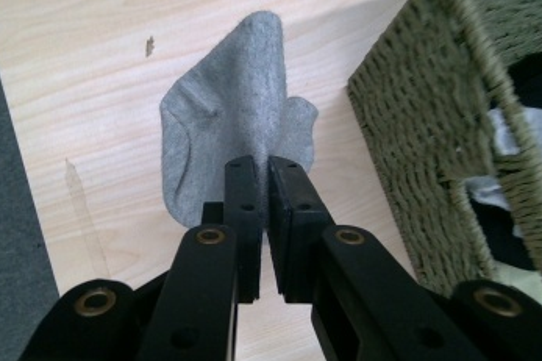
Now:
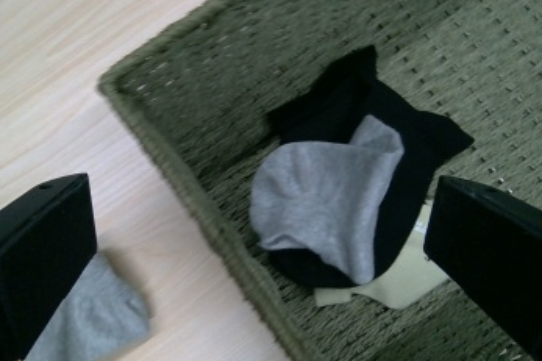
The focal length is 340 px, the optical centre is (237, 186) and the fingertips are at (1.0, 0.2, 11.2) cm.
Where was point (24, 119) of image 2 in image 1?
[207, 17]
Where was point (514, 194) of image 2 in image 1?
out of view
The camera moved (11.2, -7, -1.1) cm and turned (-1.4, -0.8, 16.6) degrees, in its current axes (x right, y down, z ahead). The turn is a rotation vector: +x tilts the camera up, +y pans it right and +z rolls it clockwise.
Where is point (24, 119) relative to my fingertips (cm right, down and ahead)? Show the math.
Same point in image 1: (207, 17)
Lens distortion: small
Without the rotation = (207, 17) rotated by (1.4, 0.8, -16.6) degrees = (163, 22)
Shift in x = 163 − 24 = 139 px
Pixels from centre = 163 − 237 = -74 px
Depth = (focal length × move right − pixels from centre × move ahead) ÷ shift = (340 × 11.2 − (-74) × (-1.1)) ÷ 139 = (3808 − 81.4) ÷ 139 = 3726.6 ÷ 139 = 26.8 cm
Right of the camera ≈ -17.0 cm
Down from the camera ≈ -5.3 cm
From the fingertips = (right, down, depth) − fingertips = (-17.0, -5.3, 26.8) − (1.0, 0.2, 11.2) = (-18.0, -5.5, 15.6) cm
Is that point where the fingertips would close? no
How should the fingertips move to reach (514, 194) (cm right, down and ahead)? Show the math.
Same point in image 1: out of view, so can't triangulate
Depth by eye ≈ 24.8 cm
Right of the camera ≈ 20.4 cm
Down from the camera ≈ 0.6 cm
From the fingertips = (right, down, depth) − fingertips = (20.4, 0.6, 24.8) − (1.0, 0.2, 11.2) = (19.4, 0.4, 13.6) cm
Is that point where the fingertips would close? no
